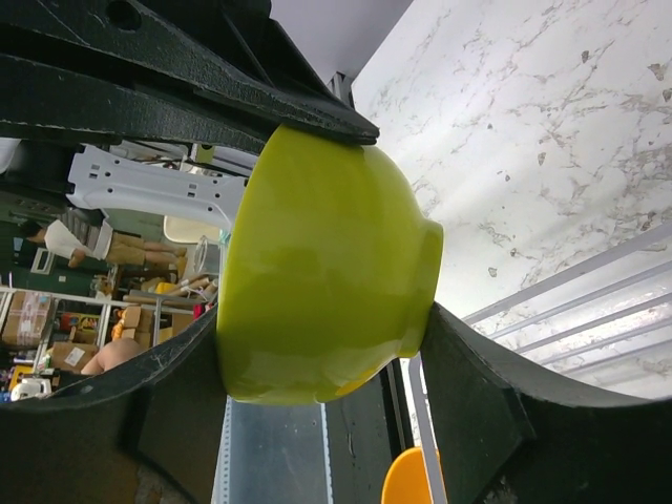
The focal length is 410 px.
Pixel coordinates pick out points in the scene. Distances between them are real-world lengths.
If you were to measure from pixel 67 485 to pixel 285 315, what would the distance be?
62 millimetres

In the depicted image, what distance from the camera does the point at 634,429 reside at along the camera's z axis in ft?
0.15

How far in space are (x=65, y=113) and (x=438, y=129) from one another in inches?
15.89

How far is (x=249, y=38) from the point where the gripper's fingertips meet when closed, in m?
0.11

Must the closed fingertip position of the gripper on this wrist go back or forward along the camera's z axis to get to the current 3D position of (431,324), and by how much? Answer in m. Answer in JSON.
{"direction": "back", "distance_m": 0.022}

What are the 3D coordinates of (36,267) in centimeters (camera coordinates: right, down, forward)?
(-331.8, 15.9, 452.7)

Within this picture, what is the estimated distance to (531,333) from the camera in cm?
32.0

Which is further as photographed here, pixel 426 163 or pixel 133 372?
pixel 426 163

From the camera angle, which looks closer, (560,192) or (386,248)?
(386,248)

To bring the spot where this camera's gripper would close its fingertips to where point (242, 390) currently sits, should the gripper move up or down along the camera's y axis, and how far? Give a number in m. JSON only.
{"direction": "down", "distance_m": 0.020}

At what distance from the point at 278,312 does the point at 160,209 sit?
0.41 metres

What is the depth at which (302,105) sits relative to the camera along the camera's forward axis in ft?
0.41

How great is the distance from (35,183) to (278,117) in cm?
41.9

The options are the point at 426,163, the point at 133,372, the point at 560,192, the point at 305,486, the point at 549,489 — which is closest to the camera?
the point at 549,489

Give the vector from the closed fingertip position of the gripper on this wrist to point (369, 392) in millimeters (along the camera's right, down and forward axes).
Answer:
(42, 139, 320)

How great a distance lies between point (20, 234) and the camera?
4.65 meters

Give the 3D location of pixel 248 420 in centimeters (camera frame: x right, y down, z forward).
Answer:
(-15.4, 30.1, 73.5)

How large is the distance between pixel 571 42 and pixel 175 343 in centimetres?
39.2

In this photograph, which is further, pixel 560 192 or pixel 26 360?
pixel 26 360

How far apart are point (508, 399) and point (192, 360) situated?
6.8cm

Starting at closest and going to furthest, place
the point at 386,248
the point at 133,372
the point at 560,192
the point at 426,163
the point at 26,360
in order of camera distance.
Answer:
the point at 133,372 < the point at 386,248 < the point at 560,192 < the point at 426,163 < the point at 26,360

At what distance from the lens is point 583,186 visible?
309mm

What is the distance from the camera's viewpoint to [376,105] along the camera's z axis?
59.0cm

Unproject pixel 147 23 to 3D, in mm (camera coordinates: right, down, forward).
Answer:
(-54, -66, 118)

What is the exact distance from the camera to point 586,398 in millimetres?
63

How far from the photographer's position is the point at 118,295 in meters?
4.40

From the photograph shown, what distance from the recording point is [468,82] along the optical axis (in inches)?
17.18
